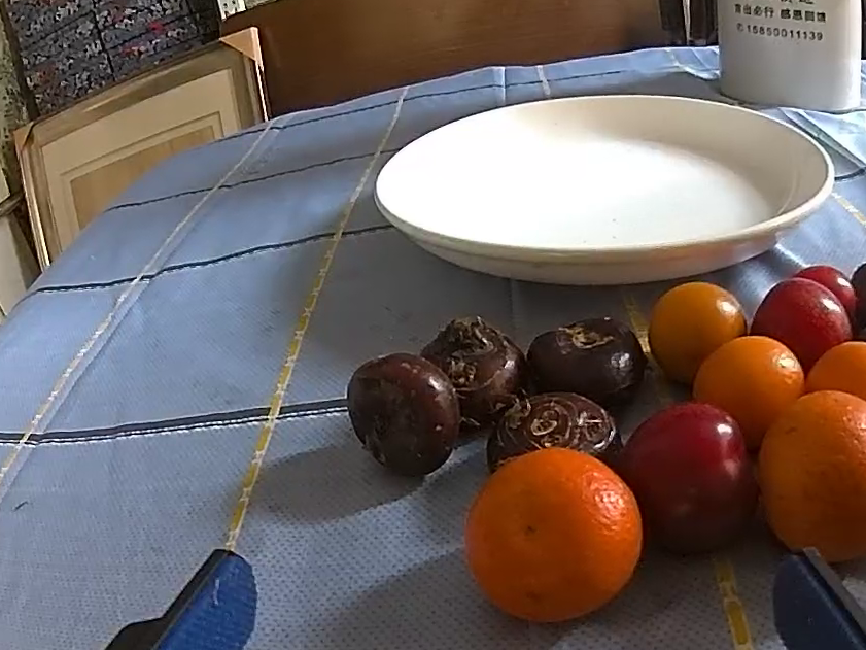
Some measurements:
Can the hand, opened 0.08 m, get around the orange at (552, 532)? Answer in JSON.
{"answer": true}
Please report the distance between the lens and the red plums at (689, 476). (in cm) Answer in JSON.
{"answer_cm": 16.0}
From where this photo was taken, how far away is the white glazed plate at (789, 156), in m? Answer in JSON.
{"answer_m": 0.338}
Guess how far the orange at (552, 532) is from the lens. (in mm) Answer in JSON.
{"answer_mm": 146}
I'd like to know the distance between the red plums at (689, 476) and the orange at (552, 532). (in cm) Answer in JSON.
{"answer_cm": 4.1}
